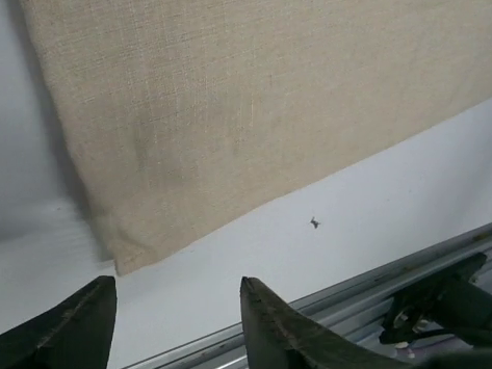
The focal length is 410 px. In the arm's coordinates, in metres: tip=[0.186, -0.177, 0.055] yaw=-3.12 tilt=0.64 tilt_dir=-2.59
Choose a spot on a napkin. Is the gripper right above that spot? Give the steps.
Napkin: pixel (253, 98)
Where the gripper would land: (120, 223)
Offset right in the picture ≈ 0.072 m
Offset up in the picture ≈ 0.045 m
Picture right, in the arm's axes = (cos(yaw), sin(yaw)) = (cos(-3.12), sin(-3.12)) = (-1.000, -0.022)
Picture up, in the arm's axes = (-sin(yaw), cos(yaw)) = (0.022, -1.000)
Move = offset right · picture right + offset up · picture up = 0.072 · (-1.000, -0.022) + 0.045 · (0.022, -1.000) = (-0.071, -0.047) m
Goal = tip + move = (0.186, -0.177) + (-0.071, -0.047) = (0.115, -0.224) m
Length of the move = √((-0.071)² + (-0.047)²) = 0.085 m
Lined up (within 0.02 m)? 0.085 ≥ 0.02, so no
